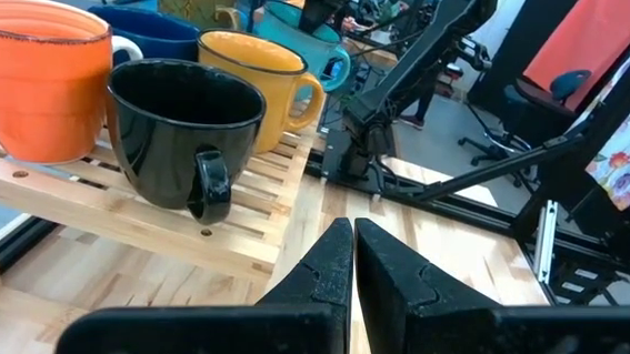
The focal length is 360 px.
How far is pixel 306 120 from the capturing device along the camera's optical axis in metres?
0.431

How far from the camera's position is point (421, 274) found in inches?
2.73

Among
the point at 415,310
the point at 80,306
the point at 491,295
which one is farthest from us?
the point at 491,295

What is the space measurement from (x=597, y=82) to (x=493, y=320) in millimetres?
4081

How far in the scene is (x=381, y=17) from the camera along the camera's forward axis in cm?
205.7

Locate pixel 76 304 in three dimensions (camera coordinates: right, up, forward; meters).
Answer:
(-0.248, -0.133, 0.376)

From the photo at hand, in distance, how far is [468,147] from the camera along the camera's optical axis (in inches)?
151.17

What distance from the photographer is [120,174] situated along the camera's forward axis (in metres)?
0.299

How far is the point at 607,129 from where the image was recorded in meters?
0.607

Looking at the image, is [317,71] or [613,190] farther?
[613,190]

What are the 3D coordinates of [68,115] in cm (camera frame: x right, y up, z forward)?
(-18.1, 4.5, 26.3)

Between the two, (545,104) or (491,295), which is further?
(545,104)

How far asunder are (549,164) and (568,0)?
4304 millimetres

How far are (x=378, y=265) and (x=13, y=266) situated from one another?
465 mm

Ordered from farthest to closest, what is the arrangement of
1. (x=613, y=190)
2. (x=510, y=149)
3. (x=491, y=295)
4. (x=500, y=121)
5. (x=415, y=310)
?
1. (x=500, y=121)
2. (x=510, y=149)
3. (x=613, y=190)
4. (x=491, y=295)
5. (x=415, y=310)

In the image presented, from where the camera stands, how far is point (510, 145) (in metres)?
3.687

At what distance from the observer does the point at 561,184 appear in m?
0.675

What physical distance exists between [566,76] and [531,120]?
0.504 metres

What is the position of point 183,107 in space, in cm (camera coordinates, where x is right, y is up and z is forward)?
(-10.9, 5.8, 29.8)

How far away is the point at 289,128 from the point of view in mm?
425

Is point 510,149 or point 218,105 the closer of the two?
point 218,105

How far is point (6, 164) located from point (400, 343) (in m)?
0.326

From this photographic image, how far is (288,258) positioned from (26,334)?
29.8 centimetres
